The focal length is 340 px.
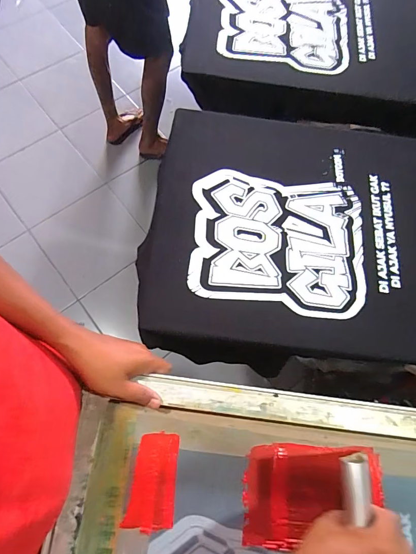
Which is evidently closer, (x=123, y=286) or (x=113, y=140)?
(x=123, y=286)

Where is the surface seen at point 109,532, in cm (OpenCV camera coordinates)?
(-11.2, 28.7, 39.2)

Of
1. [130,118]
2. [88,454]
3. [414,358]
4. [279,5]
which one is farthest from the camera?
[130,118]

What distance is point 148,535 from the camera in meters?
0.394

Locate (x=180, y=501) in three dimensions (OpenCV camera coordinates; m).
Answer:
(-0.034, 0.262, 0.408)

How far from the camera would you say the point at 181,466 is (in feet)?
1.382

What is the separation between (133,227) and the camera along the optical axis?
1.538m

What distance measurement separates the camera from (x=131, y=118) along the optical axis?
158.0cm

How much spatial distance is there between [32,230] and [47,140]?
1.691 ft

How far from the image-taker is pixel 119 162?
5.293 feet

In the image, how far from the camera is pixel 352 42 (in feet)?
2.273

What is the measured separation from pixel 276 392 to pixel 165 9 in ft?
3.676

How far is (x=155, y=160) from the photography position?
62.54 inches

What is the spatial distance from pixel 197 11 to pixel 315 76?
292mm

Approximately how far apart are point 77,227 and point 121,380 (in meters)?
1.279

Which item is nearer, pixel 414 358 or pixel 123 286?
pixel 414 358

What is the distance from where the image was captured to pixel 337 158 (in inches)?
23.19

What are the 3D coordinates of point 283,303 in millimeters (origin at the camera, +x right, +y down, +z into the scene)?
(108, 37, 501)

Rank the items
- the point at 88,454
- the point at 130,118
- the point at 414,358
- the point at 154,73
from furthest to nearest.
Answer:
the point at 130,118, the point at 154,73, the point at 414,358, the point at 88,454

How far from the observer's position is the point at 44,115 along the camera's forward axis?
1648 mm

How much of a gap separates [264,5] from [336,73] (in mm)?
216

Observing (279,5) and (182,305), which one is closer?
(182,305)

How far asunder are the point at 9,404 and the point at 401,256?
558 millimetres
